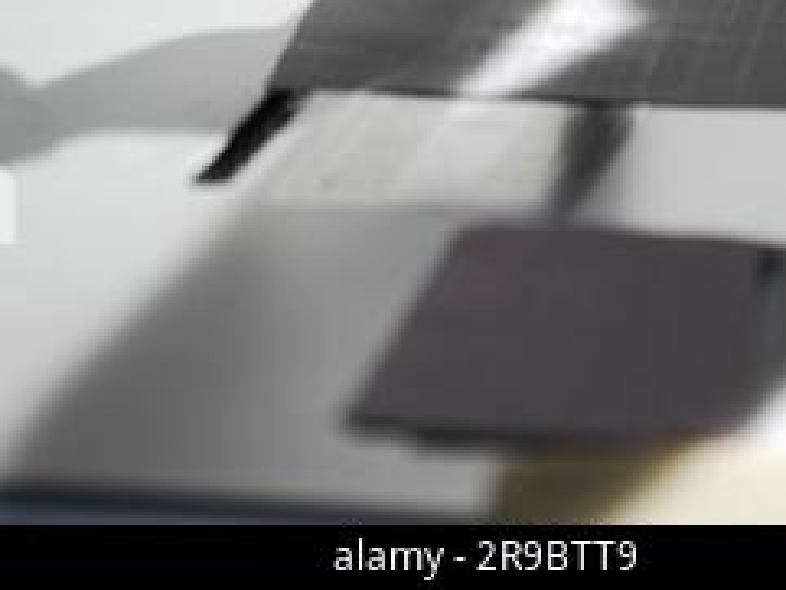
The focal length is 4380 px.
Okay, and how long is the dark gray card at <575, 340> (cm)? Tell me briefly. The actual length of the dark gray card at <575, 340> is close to 9.9 cm.
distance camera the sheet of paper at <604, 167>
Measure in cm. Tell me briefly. From the viewpoint of this photo, the sheet of paper at <604, 167> is 120.9 cm away.
